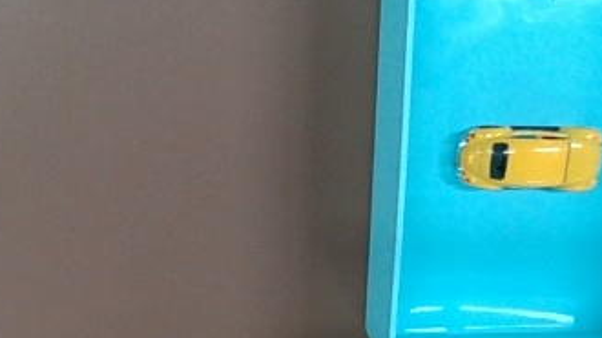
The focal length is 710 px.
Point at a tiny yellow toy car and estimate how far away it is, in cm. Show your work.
Position in the image: (504, 156)
Opposite edges: (531, 126), (531, 187)
Apparent size = 187 − 126 = 61 px
Actual size ≈ 4.3 cm
Distance = focal length × actual size ÷ apparent size = 710 × 4.3 ÷ 61 = 50.0 cm
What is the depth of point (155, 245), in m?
0.544
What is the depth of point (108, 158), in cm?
52.6
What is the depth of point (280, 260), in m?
0.550
